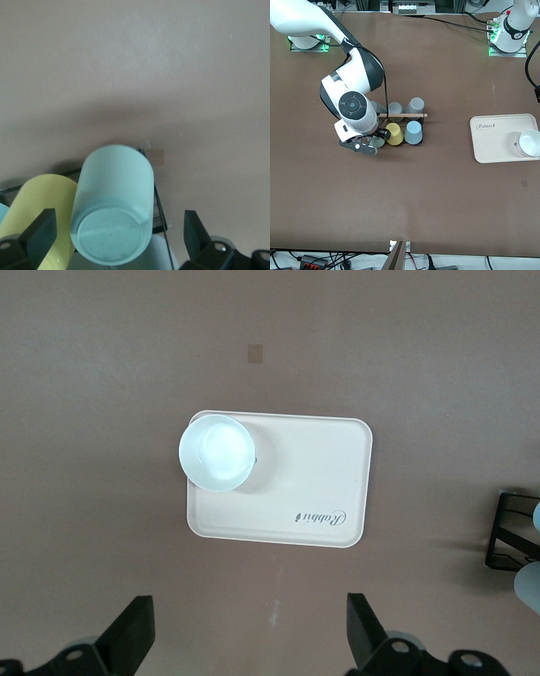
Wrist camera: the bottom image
**Tell me how wide the white bowl at (216, 452) is.**
118 millimetres

